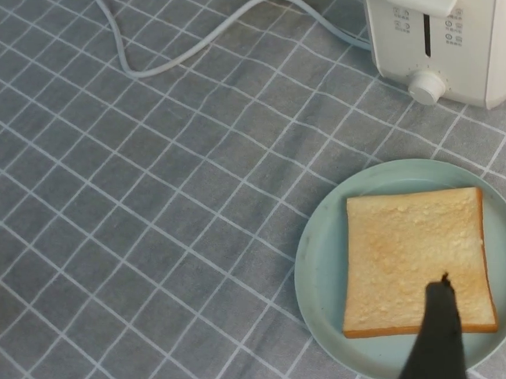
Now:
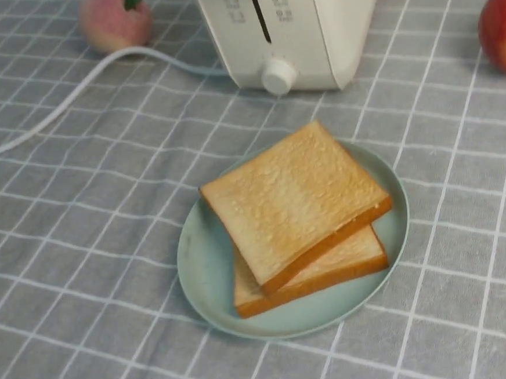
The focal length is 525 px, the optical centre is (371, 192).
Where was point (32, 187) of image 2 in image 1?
[170, 126]
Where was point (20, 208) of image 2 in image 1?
[157, 147]
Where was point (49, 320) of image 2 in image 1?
[174, 276]
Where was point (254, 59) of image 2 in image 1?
[407, 65]
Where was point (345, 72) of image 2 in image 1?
[498, 99]
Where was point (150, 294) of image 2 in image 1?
[265, 280]
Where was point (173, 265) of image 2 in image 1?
[290, 257]
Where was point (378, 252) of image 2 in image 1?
[490, 321]
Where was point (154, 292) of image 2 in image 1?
[268, 279]
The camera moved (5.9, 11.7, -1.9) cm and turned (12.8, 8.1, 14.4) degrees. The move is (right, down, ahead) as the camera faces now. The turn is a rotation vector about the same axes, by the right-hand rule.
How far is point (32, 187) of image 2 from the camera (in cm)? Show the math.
Same point in image 1: (170, 126)
Lens distortion: small
With the camera's turn undone = (170, 126) rotated by (-12.8, -8.1, -14.4) degrees = (82, 308)
Parallax in y = 308 - 187 = 121 px
Pixels from centre = 308 - 192 = 116 px
Depth = (focal length · move down - pixels from centre · move ahead) / parallax = (525 · 11.7 - 116 · (-1.9)) / 121 = (6142.5 - (-220.4)) / 121 = 6362.9 / 121 = 52.6 cm
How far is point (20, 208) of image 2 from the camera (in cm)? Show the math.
Same point in image 1: (157, 147)
Lens distortion: small
With the camera's turn undone = (157, 147) rotated by (-12.8, -8.1, -14.4) degrees = (70, 335)
Parallax in y = 335 - 208 = 127 px
Pixels from centre = 335 - 192 = 143 px
Depth = (focal length · move down - pixels from centre · move ahead) / parallax = (525 · 11.7 - 143 · (-1.9)) / 127 = (6142.5 - (-271.7)) / 127 = 6414.2 / 127 = 50.5 cm
